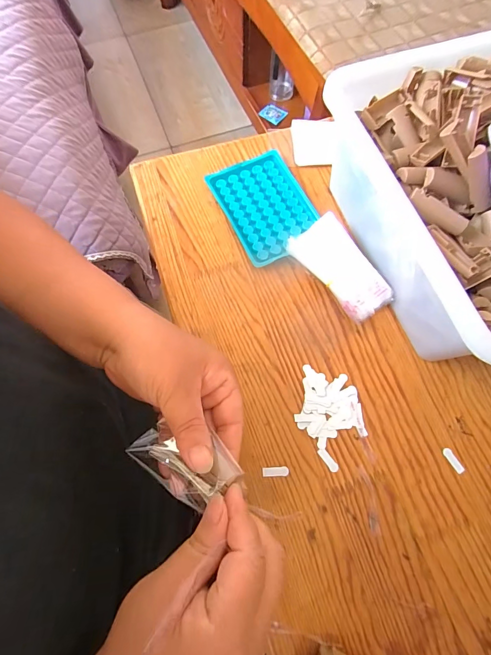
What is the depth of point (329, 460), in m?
0.302
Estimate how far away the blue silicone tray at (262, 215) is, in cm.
38.9
